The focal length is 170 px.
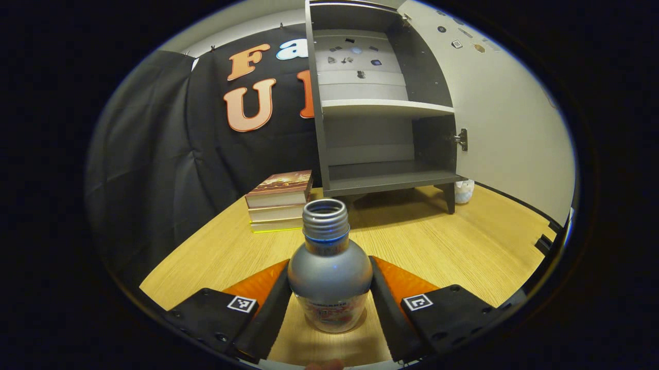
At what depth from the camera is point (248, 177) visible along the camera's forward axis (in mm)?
830

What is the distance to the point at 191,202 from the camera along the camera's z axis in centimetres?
66.9

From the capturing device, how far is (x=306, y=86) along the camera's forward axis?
676 mm

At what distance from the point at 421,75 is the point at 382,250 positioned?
0.64 meters

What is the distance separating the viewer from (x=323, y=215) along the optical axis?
0.313ft

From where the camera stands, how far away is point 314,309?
0.323 feet

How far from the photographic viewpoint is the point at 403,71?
19.43 inches

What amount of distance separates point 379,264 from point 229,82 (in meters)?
1.12

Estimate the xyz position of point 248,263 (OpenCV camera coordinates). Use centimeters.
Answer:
(-19.0, 19.5, 30.5)

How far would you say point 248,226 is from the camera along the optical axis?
484 mm

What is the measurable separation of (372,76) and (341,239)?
28.10 inches

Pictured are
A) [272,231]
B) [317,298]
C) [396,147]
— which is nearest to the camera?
[317,298]

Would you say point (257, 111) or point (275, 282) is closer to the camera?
point (275, 282)

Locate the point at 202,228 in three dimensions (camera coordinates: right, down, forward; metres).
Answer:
(-0.478, 0.170, 0.457)

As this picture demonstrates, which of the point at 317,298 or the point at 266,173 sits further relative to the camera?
the point at 266,173

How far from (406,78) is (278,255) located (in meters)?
0.83

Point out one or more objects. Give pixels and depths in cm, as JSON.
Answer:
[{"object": "cabinet", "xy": [381, 102], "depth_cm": 29.7}, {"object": "bottle", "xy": [329, 272], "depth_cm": 9.3}, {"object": "bench", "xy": [463, 241], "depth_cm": 28.3}]

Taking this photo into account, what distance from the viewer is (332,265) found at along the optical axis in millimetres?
95
